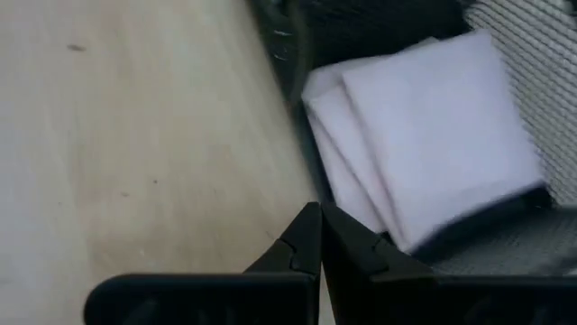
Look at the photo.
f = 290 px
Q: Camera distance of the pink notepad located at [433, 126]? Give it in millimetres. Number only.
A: 141
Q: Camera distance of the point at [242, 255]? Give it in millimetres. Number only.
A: 126
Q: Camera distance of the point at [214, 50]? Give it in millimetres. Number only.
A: 141
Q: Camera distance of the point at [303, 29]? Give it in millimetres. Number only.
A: 132
